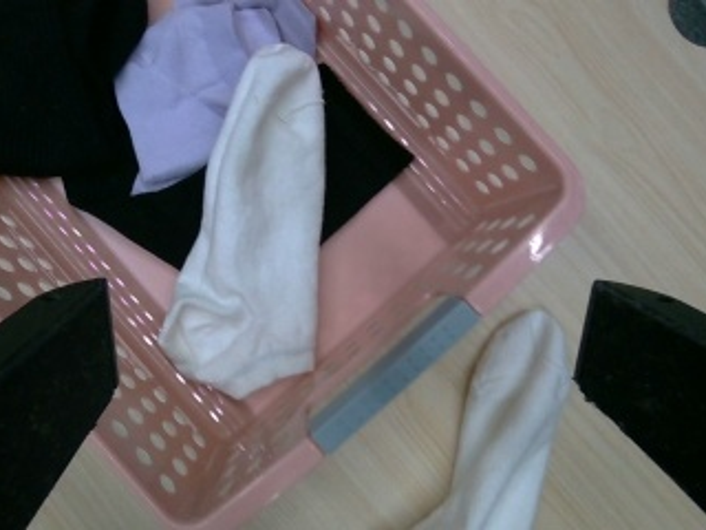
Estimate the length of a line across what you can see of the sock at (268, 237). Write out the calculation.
True size ≈ 16.9 cm
Edge pixels: (225, 389), (317, 67)
Size in the image = √((317 − 225)² + (389 − 67)²) = 335 px
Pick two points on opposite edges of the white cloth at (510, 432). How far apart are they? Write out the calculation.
True size ≈ 4.9 cm
Edge pixels: (467, 415), (549, 447)
Size in the image = √((549 − 467)² + (447 − 415)²) = 88 px
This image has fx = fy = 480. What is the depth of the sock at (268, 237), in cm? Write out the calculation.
Depth = focal length × true size / size in the image = 480 × 16.9 / 335 = 24.2 cm
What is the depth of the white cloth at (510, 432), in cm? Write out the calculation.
Depth = focal length × true size / size in the image = 480 × 4.9 / 88 = 26.7 cm
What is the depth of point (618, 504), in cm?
26.1
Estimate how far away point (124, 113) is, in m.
0.25
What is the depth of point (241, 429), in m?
0.25
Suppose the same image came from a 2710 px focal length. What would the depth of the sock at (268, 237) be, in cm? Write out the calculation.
Depth = focal length × true size / size in the image = 2710 × 16.9 / 335 = 136.7 cm
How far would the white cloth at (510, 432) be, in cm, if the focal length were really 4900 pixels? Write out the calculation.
Depth = focal length × true size / size in the image = 4900 × 4.9 / 88 = 272.8 cm
